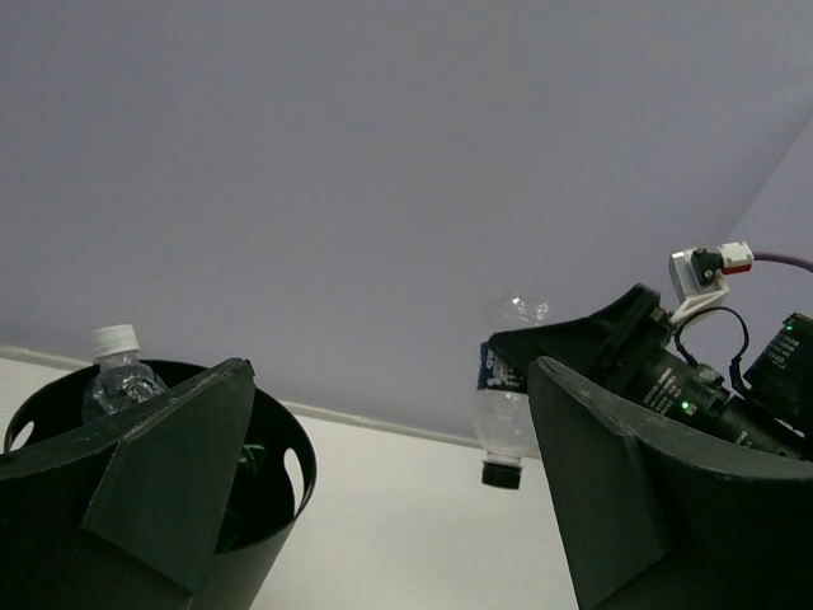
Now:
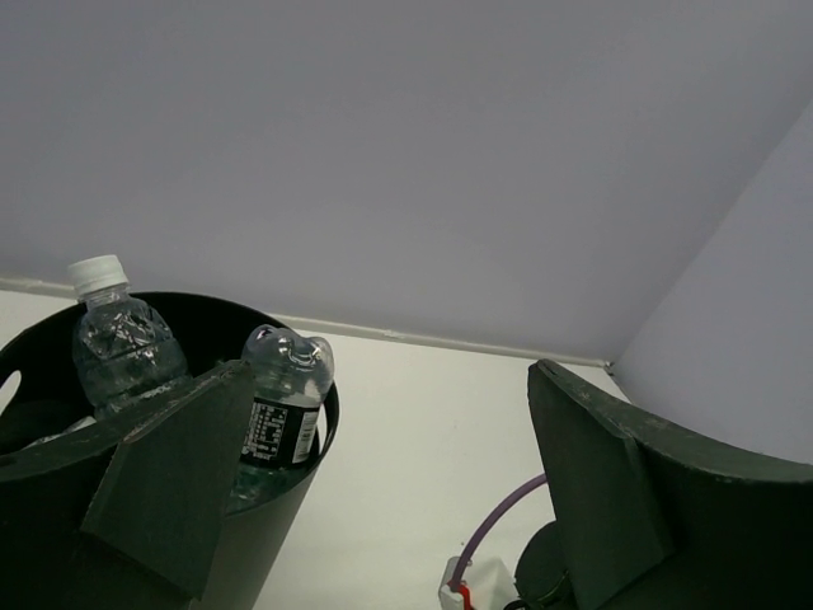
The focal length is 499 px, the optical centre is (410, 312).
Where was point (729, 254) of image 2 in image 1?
hidden
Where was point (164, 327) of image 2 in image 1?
[166, 390]
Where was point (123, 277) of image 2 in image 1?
[136, 344]
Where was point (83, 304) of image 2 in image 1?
[97, 366]
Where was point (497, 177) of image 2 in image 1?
[465, 279]
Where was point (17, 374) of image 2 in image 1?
[30, 424]
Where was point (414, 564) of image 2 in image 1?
out of view
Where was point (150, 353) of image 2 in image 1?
hidden
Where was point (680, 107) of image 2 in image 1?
[623, 229]
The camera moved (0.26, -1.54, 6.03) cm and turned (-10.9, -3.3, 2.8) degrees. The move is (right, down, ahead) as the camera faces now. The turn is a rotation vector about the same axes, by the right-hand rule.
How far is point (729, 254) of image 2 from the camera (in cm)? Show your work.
In image 1: hidden, so can't triangulate
Depth by eye ≈ 92.8 cm
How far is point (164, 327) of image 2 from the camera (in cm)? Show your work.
In image 1: (166, 390)
Lens distortion: small
Without the rotation = (166, 390) rotated by (10.9, 3.3, -2.8) degrees = (205, 304)
Shift in x = 205 - 164 = 41 px
Pixels from centre = 205 - 410 = -205 px
Depth = (focal length * move right - pixels from centre * move ahead) / shift = (499 * 0.26 - (-205) * 6.03) / 41 = (129.74 - (-1236.15)) / 41 = 1365.89 / 41 = 33.3 cm
